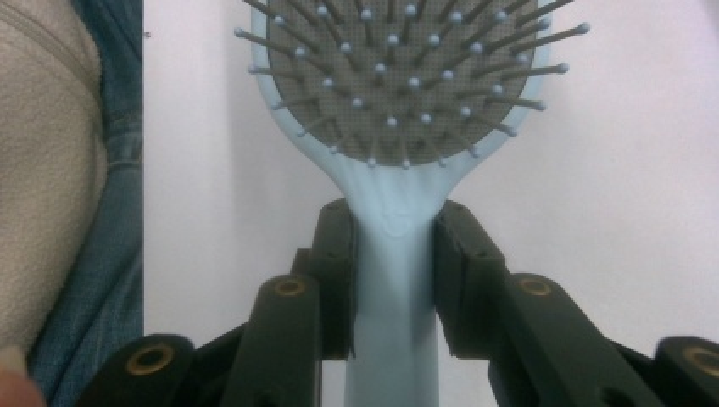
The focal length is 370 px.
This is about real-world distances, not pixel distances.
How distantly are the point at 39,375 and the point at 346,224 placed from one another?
20.3 cm

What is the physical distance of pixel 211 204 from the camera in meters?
0.151

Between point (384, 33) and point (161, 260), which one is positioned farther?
point (161, 260)

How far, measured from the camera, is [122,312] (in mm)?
195

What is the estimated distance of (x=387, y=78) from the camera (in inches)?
3.28

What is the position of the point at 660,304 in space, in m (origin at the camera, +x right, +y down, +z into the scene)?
(0.122, 0.041, 0.148)

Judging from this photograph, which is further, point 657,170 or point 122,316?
point 122,316

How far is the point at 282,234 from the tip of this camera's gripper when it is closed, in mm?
54

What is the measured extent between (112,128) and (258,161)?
0.436 ft

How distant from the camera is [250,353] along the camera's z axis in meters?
0.053

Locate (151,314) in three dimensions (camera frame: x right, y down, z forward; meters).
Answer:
(-0.079, 0.043, 0.140)

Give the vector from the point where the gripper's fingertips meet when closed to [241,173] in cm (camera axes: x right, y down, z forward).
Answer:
(-5.8, -1.9, 4.2)

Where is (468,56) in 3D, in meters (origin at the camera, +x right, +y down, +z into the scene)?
(0.024, -0.032, 0.081)

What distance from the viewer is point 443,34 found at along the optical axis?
0.080 m

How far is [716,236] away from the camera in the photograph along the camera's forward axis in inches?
6.18

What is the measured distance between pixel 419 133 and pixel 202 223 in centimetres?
10.3

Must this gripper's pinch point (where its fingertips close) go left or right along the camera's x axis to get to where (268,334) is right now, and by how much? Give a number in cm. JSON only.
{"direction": "left", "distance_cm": 2.3}

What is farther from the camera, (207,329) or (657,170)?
(657,170)

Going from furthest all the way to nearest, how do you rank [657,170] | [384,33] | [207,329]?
[657,170], [207,329], [384,33]

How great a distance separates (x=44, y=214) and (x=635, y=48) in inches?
11.74

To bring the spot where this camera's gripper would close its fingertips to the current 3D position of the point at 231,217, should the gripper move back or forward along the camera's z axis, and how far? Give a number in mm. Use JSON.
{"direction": "forward", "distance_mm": 37}

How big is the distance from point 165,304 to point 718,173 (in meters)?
0.243

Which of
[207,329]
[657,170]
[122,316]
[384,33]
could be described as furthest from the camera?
[122,316]

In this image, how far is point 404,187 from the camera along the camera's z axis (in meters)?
0.088

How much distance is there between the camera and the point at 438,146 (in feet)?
0.282

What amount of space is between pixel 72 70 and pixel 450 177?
8.54 inches

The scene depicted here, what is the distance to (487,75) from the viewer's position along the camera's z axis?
0.083m
